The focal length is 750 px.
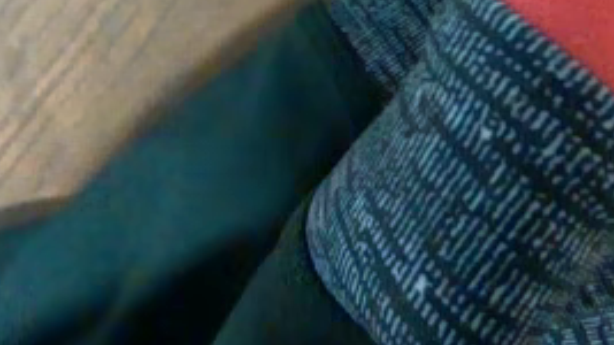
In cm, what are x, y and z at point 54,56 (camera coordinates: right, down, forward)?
(-7.0, -3.4, 23.1)

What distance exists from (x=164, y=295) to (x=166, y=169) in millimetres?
32

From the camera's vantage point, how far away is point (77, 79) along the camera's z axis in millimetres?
227

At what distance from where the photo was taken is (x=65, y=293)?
0.732 feet

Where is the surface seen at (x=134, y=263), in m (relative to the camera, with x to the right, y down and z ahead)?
(-0.043, 0.023, 0.210)

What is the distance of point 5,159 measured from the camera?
0.242m

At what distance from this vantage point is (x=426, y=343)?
0.077 m

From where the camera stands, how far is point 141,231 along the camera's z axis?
0.209 meters

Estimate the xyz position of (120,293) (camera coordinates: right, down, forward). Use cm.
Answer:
(-4.7, 3.1, 21.4)

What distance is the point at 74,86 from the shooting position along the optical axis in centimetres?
22.8

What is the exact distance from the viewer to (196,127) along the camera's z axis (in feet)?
0.656

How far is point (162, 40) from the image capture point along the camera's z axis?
0.696 ft

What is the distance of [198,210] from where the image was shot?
7.76 inches
